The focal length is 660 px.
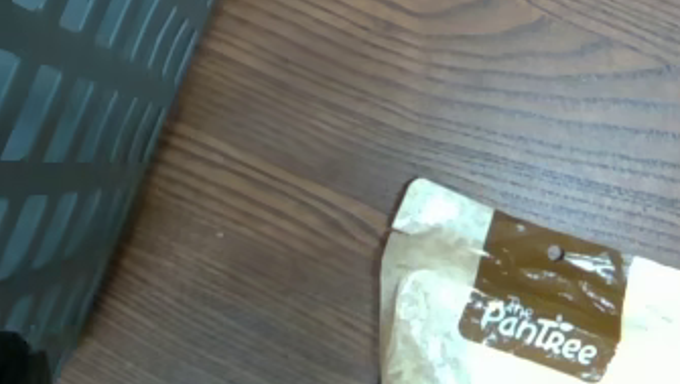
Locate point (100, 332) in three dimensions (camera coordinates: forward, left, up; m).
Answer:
(0.338, 0.119, -0.069)

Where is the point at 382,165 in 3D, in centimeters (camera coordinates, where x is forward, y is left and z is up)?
(32.6, -2.1, 1.3)

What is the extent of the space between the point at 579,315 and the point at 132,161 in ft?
0.704

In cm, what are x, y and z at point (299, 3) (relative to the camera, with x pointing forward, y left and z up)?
(32.8, 2.0, 9.6)

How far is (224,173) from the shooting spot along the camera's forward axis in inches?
13.04

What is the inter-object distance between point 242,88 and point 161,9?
0.085 m

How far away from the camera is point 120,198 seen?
29.8cm

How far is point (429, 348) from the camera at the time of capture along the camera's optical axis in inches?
11.95

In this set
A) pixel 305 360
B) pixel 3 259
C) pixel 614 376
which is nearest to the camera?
pixel 3 259

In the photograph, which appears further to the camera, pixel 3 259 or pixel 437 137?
pixel 437 137

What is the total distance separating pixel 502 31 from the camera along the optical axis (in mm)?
321

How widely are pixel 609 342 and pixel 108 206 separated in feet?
0.761

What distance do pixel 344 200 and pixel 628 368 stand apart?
152 mm

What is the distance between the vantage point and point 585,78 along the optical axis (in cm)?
31.8

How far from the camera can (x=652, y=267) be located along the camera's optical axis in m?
0.314

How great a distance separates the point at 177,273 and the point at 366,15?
0.159m

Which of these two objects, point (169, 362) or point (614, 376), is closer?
point (614, 376)

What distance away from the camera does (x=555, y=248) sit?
315 mm

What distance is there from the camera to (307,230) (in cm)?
32.9

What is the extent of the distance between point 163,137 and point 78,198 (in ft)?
0.305

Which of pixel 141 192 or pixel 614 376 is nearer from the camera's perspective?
pixel 614 376

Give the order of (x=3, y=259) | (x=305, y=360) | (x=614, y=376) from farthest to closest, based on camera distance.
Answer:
1. (x=305, y=360)
2. (x=614, y=376)
3. (x=3, y=259)

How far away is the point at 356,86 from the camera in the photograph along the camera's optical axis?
326 millimetres
